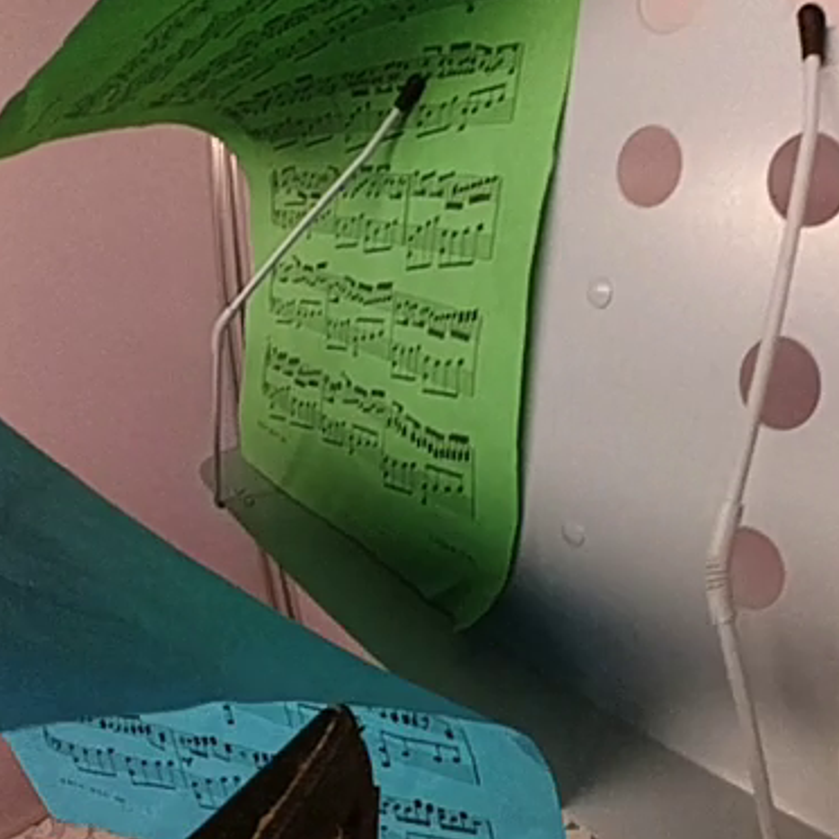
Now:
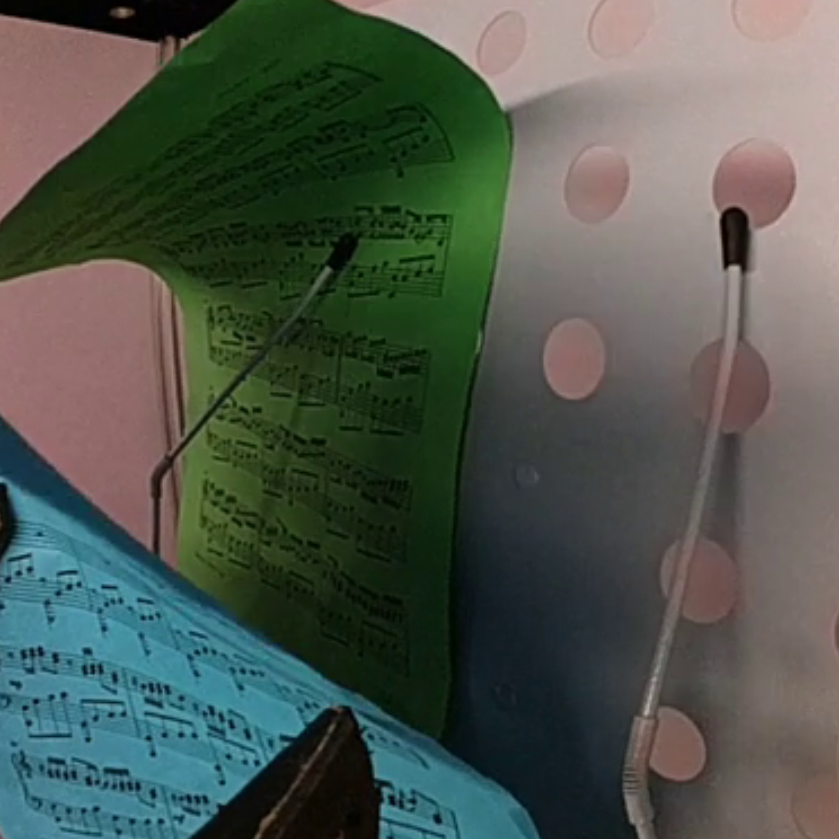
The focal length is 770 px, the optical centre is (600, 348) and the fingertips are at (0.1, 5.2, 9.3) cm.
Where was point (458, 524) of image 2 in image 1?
[529, 352]
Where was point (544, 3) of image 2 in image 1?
out of view
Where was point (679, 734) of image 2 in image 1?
[758, 552]
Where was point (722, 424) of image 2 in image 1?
[803, 217]
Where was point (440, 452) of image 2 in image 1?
[511, 278]
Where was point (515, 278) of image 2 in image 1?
[588, 98]
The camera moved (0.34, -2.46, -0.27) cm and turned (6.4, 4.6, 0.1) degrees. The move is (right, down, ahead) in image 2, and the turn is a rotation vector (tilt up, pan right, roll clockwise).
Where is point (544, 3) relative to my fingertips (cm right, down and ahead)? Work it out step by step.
In image 1: out of view, so can't triangulate
Estimated depth ≈ 19.8 cm
Right of the camera ≈ -1.5 cm
Down from the camera ≈ -9.6 cm
Offset = (right, down, depth) − fingertips = (-1.5, -9.6, 19.8) − (0.1, 5.2, 9.3) = (-1.6, -14.8, 10.5) cm
If I closed now, would that point be between the fingertips? no
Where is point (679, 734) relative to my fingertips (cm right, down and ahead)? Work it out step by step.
In image 1: (758, 552)
Lens distortion: too large to triangulate
Estimated depth ≈ 15.8 cm
Right of the camera ≈ 1.8 cm
Down from the camera ≈ 8.7 cm
Offset = (right, down, depth) − fingertips = (1.8, 8.7, 15.8) − (0.1, 5.2, 9.3) = (1.7, 3.5, 6.5) cm
If I closed now, would that point be between the fingertips? no
